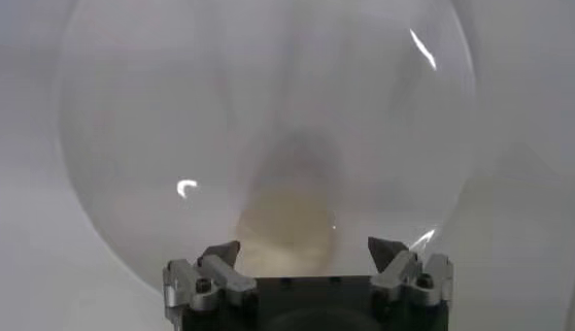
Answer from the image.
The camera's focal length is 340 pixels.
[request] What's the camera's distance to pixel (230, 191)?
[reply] 11.0 inches
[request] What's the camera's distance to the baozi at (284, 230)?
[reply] 10.9 inches
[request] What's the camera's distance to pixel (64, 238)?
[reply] 10.7 inches
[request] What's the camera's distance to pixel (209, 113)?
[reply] 10.6 inches
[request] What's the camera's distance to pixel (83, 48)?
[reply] 9.4 inches
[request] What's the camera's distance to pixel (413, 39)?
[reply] 10.5 inches
